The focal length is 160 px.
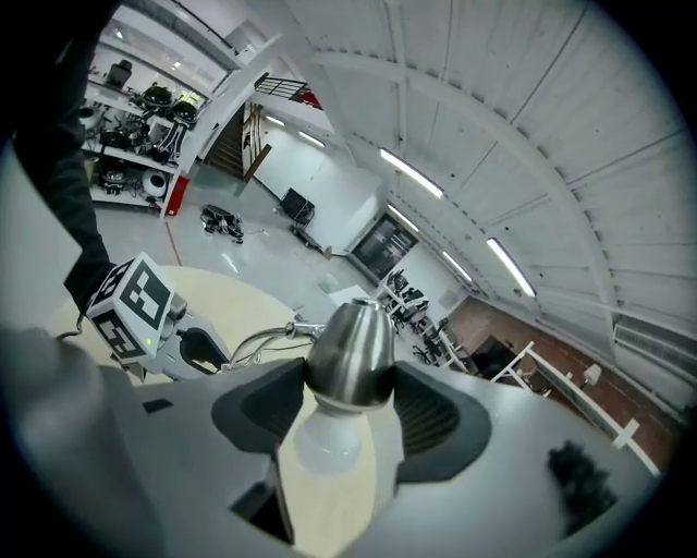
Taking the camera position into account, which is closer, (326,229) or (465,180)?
(465,180)

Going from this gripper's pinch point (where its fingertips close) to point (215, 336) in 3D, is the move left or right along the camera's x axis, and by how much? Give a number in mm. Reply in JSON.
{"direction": "left", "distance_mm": 196}

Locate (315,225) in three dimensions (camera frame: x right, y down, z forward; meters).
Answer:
(-1.110, -1.708, 4.726)

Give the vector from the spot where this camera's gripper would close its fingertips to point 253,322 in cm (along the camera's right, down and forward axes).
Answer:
(-36.3, 9.9, 44.1)

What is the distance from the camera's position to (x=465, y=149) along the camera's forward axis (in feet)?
4.774

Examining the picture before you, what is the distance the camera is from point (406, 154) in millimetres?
2509

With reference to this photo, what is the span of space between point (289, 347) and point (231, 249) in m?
2.072

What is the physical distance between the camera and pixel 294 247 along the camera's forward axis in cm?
369.6

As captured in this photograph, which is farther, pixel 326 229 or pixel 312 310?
pixel 326 229

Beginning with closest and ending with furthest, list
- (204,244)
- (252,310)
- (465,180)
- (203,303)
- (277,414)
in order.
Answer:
(277,414), (203,303), (252,310), (204,244), (465,180)

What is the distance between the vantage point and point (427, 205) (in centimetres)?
370.9

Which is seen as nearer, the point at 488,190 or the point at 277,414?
the point at 277,414

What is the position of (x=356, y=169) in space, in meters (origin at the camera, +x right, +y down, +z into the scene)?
(0.136, -3.219, 4.150)

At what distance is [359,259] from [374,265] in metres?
0.505

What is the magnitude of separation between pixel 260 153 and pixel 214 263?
420.7 centimetres

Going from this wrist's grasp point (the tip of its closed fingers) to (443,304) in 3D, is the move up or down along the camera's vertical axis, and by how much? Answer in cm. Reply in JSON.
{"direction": "down", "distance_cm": 74.7}

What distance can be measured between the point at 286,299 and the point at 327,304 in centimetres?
79.7

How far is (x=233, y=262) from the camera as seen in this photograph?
1.784 m

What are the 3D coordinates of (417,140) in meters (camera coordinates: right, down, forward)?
(1.009, -2.171, 1.939)

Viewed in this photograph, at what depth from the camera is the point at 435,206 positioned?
3.437 metres

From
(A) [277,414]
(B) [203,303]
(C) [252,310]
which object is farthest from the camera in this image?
(C) [252,310]

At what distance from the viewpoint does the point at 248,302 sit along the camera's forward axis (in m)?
0.600

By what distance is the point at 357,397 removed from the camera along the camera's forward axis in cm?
7.5

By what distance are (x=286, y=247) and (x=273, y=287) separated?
1583 millimetres

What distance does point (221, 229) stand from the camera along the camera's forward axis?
1.958 m

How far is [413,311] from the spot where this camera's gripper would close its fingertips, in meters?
4.187

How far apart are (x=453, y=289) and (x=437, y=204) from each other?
3.070 metres
